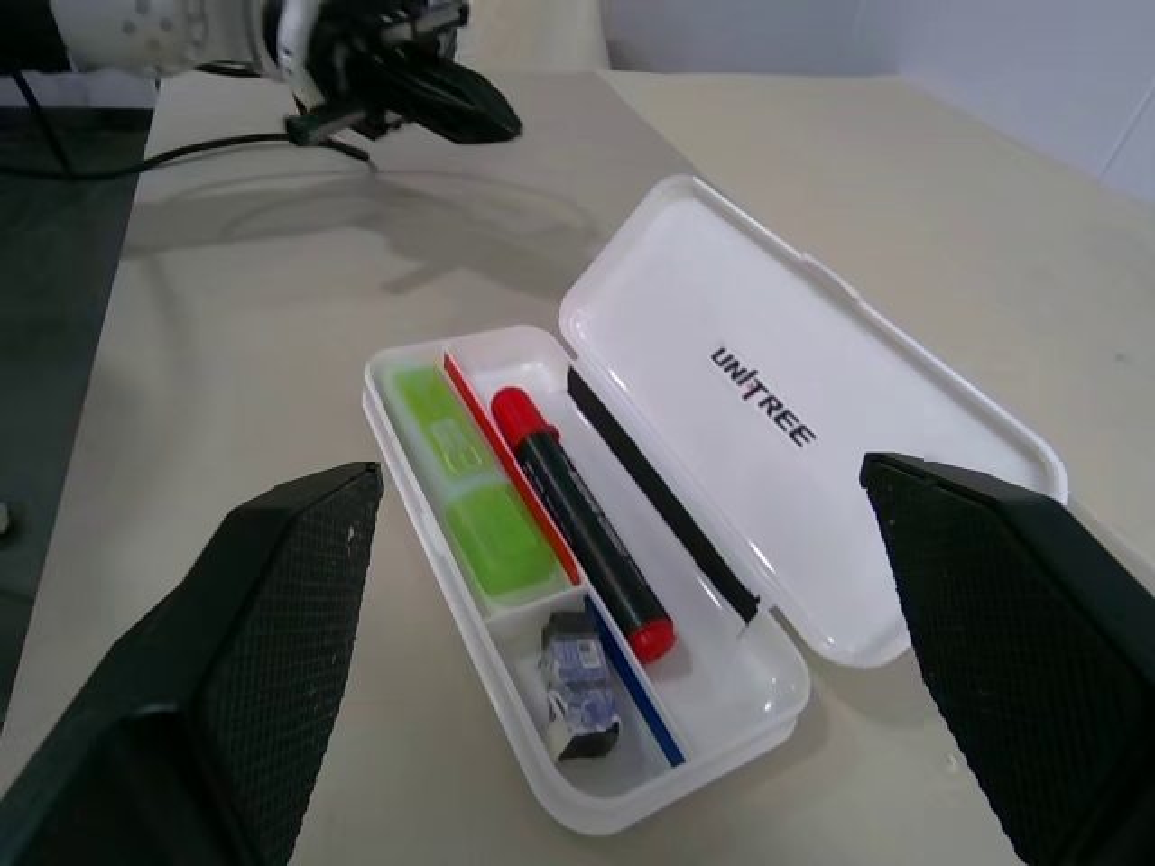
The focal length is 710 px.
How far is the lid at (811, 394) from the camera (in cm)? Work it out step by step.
Physical size ~ 9.2 cm
Opposite edges: (695, 518), (883, 319)
Size in the image = sqrt((883 - 695)**2 + (518 - 319)**2) = 274 px
Distance from the camera = focal length * physical size / size in the image = 710 * 9.2 / 274 = 23.8 cm
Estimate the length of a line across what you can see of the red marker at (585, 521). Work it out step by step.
Physical size ~ 1.6 cm
Opposite edges: (563, 534), (602, 511)
Size in the image = sqrt((602 - 563)**2 + (534 - 511)**2) = 45 px
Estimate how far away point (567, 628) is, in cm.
22.2
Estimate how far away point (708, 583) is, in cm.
24.9
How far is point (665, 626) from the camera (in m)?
0.226
